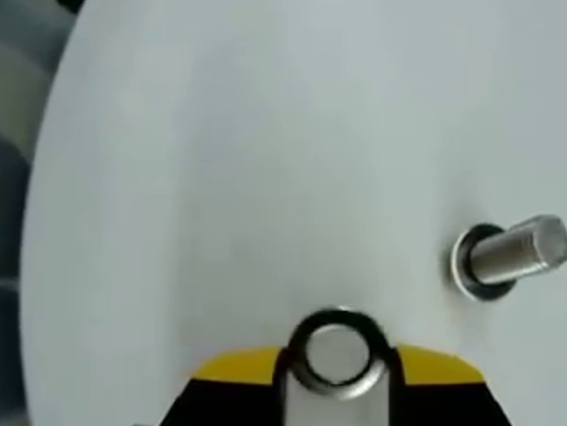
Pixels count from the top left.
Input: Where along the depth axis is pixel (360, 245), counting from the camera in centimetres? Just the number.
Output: 16.5
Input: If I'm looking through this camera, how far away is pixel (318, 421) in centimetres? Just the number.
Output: 14.8
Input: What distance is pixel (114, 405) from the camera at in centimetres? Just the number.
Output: 15.7
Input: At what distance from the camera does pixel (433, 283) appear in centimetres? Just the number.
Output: 15.8
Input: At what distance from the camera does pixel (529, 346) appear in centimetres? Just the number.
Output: 14.4
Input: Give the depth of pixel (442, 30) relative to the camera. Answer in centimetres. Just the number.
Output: 19.1
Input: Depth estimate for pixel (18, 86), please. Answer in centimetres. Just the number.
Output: 20.6
